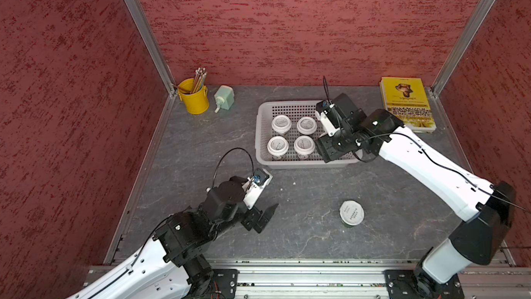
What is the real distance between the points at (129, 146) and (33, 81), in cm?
39.7
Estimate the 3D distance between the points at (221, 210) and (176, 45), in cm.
79.0
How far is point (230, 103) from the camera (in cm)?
113.9
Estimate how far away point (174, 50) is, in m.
1.120
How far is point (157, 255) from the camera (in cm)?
49.3
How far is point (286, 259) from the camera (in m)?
0.814
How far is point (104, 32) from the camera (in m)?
0.826
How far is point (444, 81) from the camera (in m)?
1.216
